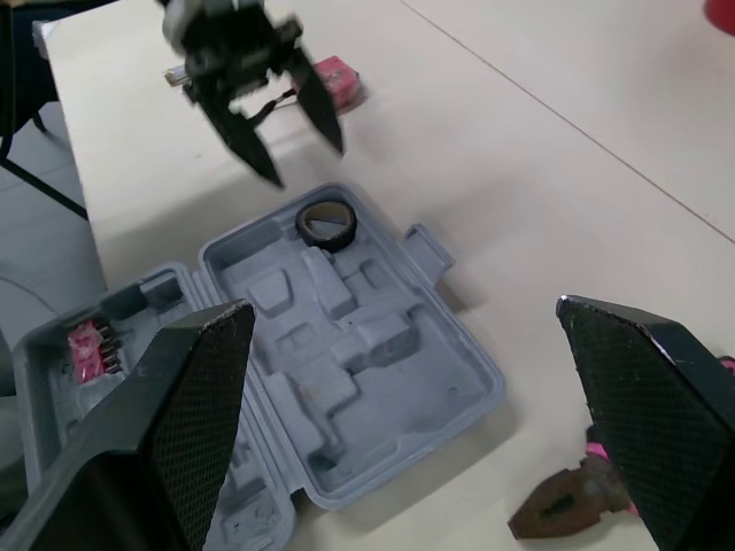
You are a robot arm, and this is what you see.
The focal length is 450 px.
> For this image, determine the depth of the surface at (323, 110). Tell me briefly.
From the viewpoint of this photo, the surface at (323, 110) is 30 cm away.
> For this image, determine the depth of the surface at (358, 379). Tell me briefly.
From the viewpoint of this photo, the surface at (358, 379) is 27 cm away.
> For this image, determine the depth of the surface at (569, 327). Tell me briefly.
From the viewpoint of this photo, the surface at (569, 327) is 10 cm away.
